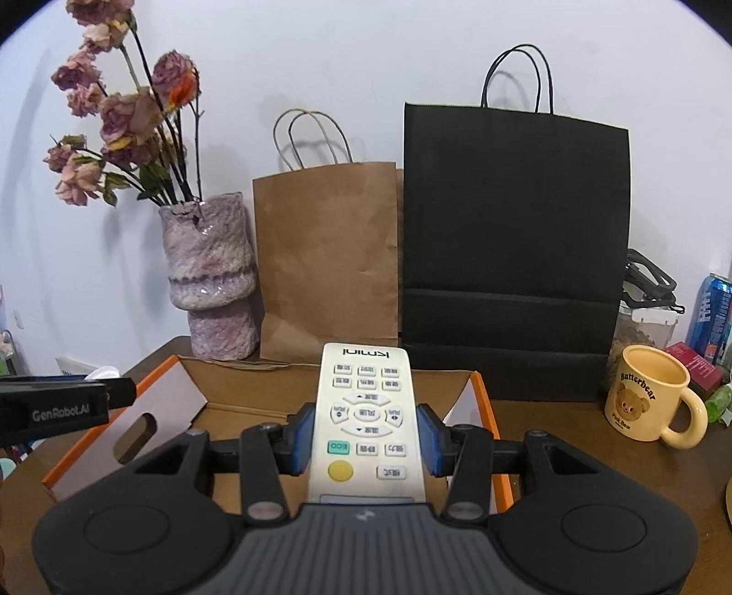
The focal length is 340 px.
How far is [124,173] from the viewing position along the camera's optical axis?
0.373 meters

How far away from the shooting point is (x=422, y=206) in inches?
12.75

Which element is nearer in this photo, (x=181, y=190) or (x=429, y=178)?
(x=429, y=178)

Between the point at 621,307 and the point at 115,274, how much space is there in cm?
90.7

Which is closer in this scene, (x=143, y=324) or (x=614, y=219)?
(x=614, y=219)

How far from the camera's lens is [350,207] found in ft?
1.261

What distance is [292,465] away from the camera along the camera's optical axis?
0.091m

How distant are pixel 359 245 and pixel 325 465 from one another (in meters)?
0.317

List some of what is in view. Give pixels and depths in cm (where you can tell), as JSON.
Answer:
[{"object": "wooden table", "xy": [572, 440]}, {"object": "cardboard box", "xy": [256, 380], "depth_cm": 34.3}, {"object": "black paper bag", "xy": [513, 252], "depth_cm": 31.8}, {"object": "white remote", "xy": [366, 419], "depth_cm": 13.3}, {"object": "mottled purple vase", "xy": [208, 279], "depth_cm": 40.5}, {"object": "yellow bear mug", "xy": [648, 398], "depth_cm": 25.7}]

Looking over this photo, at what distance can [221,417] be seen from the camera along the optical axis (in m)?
0.352

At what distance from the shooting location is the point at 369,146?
0.404m

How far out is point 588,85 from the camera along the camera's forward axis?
0.958 feet

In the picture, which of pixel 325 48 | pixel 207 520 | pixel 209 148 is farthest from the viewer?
pixel 209 148

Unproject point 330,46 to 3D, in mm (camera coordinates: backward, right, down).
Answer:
(-347, -52, -394)

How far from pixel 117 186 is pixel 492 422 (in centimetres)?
52.2

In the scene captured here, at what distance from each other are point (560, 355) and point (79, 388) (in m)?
0.415

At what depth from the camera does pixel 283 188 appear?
40.7 centimetres

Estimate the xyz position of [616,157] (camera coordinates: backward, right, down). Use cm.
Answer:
(-24.5, 25.7, -17.8)
